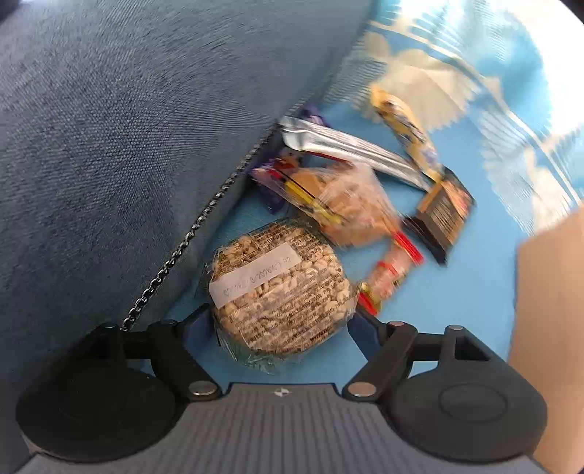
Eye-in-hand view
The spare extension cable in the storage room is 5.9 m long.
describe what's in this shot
A black gripper is around a round brown item in clear wrap, with several small wrapped items behind it on a blue patterned cloth, next to a dark grey fabric thing with a zipper.

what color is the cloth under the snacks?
It's light blue with a pale whitish pattern.

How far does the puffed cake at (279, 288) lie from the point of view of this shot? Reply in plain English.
From the look of it, the puffed cake at (279, 288) is 13.5cm from the camera.

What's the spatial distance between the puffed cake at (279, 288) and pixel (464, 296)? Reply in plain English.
The distance separating the puffed cake at (279, 288) and pixel (464, 296) is roughly 18.0cm.

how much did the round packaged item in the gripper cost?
Can't tell what it cost from the photo.

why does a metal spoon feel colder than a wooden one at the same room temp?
Metal conducts heat away from your hand faster than wood does.

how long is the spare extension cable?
It's 5.9 m long.

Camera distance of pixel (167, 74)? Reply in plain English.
Seen from the camera, pixel (167, 74) lies at a depth of 7.2cm.

